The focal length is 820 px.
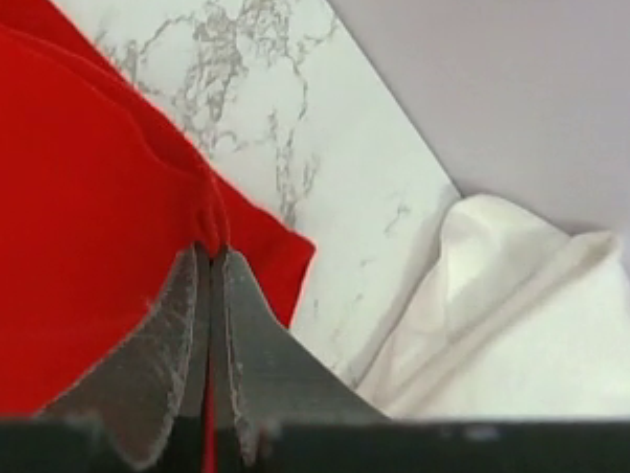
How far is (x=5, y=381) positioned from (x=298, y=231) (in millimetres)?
139

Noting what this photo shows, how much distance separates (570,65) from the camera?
31.1 cm

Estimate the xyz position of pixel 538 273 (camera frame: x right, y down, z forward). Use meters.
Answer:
(0.095, 0.015, 0.367)

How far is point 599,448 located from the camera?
0.036 m

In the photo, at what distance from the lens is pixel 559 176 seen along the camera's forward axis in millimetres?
361

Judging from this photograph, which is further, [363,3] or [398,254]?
[398,254]

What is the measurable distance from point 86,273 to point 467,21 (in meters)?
0.176

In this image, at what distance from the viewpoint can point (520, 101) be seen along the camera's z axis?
1.118 ft

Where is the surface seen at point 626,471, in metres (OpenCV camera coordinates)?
(0.012, 0.009, 0.035)

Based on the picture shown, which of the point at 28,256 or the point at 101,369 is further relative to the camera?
the point at 28,256

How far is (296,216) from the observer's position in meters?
0.357

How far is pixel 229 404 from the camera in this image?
0.271 ft

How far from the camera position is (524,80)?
33.1cm

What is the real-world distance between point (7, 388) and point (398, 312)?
185 millimetres

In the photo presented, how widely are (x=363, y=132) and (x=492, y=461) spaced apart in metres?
0.347

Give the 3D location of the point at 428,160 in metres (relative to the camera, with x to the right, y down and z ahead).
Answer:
(0.054, -0.037, 0.400)

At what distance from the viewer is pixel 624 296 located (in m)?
0.361

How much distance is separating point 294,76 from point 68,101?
10.9cm

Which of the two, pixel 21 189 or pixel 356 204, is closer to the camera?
pixel 21 189

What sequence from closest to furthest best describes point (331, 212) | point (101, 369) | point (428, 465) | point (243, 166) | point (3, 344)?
point (428, 465) < point (101, 369) < point (3, 344) < point (243, 166) < point (331, 212)

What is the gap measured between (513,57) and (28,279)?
0.202 metres

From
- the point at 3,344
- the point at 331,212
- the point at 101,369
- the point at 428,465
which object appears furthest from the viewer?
the point at 331,212

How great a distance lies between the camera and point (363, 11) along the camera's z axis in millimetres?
356
